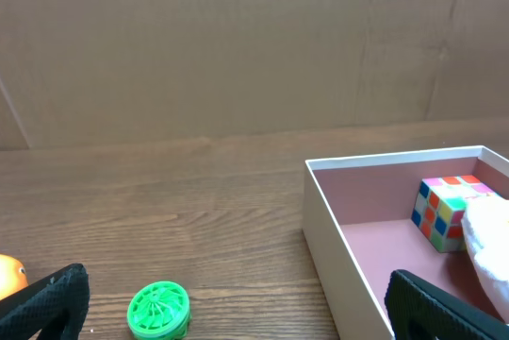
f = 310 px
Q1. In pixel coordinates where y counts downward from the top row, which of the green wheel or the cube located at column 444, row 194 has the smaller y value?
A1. the cube

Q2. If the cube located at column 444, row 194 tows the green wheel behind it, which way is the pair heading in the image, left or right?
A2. right

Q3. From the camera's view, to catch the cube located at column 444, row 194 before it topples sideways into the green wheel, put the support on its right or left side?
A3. left

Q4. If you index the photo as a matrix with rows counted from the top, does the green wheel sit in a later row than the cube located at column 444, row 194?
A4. yes

